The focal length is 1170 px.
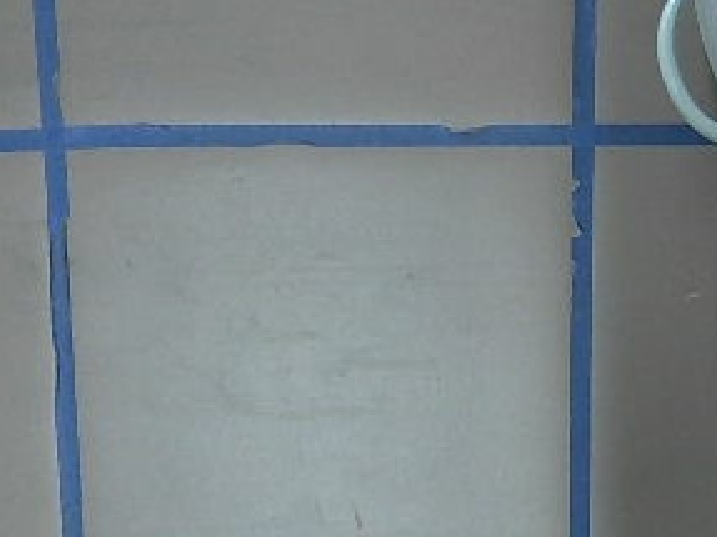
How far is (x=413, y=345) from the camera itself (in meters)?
0.536

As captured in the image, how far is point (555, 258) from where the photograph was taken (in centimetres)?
52.2

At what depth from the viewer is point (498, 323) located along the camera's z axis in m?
0.529

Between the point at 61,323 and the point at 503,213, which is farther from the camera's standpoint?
the point at 61,323

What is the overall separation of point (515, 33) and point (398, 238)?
10.5cm

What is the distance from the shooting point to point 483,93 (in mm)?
518

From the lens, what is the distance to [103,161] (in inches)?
21.55

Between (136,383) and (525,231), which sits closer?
(525,231)

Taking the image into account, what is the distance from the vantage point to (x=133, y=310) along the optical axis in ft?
1.816

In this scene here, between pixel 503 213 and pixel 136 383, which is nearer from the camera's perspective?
pixel 503 213

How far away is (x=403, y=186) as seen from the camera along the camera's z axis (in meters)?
0.529

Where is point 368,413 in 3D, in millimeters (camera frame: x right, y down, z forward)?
(5, 67, 543)

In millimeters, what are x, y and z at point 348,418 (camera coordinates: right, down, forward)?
(-4, 69, 544)

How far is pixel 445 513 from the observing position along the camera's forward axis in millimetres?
542

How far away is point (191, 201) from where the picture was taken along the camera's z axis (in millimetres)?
544

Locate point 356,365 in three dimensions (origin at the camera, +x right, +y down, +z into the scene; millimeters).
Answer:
(-1, 45, 541)

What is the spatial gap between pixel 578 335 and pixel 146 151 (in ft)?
0.692

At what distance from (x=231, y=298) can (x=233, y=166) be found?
6.0 cm

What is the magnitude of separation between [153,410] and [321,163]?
0.139 metres

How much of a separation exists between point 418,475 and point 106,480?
14.5 cm
